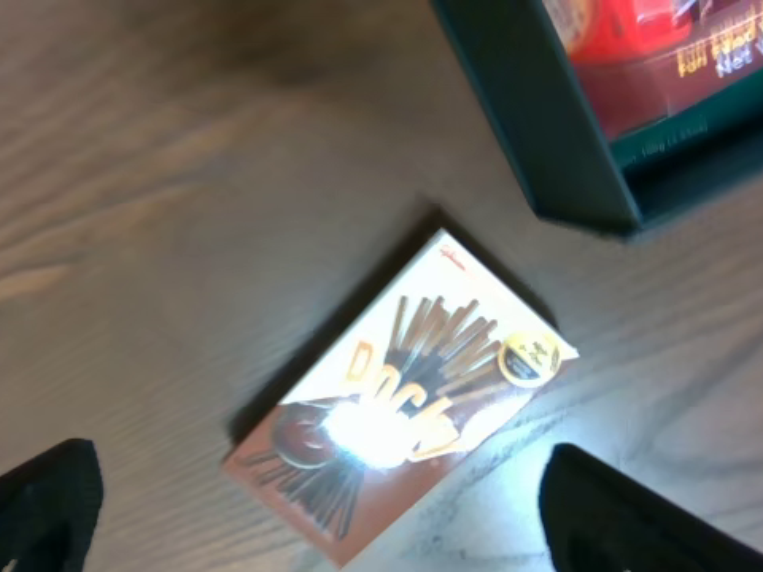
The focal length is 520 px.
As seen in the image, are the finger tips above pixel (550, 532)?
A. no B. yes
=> B. yes
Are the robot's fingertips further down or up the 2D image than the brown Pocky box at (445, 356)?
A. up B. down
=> B. down
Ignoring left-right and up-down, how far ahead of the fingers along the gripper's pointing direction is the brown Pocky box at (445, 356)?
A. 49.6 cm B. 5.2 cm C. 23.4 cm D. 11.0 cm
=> D. 11.0 cm
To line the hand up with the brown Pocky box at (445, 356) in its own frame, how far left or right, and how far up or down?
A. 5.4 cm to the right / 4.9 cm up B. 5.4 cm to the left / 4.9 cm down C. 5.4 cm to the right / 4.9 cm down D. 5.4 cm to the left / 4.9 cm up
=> C. 5.4 cm to the right / 4.9 cm down
